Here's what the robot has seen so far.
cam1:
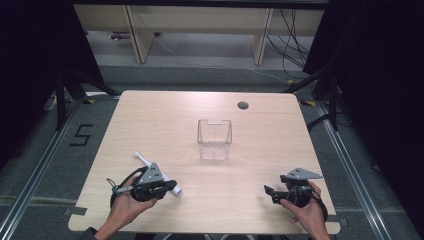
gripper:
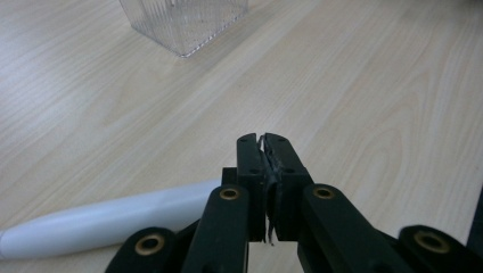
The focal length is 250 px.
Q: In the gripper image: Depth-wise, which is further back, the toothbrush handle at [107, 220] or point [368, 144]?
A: point [368, 144]
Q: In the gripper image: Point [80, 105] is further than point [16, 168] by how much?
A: about 29 millimetres
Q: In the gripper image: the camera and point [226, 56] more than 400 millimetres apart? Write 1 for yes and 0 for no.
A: 0
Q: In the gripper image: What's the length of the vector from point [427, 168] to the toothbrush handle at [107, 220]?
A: about 212 millimetres
